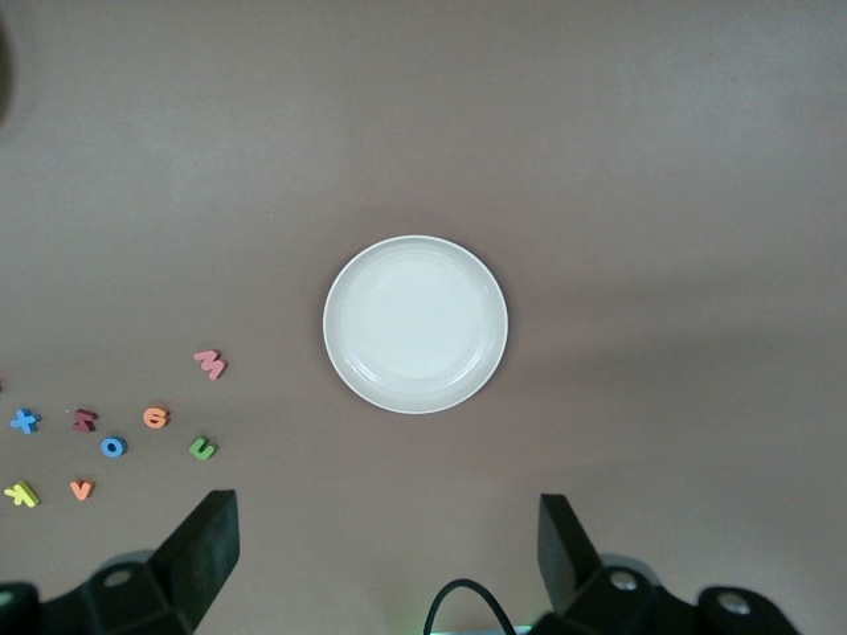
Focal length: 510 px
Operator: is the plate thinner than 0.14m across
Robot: nope
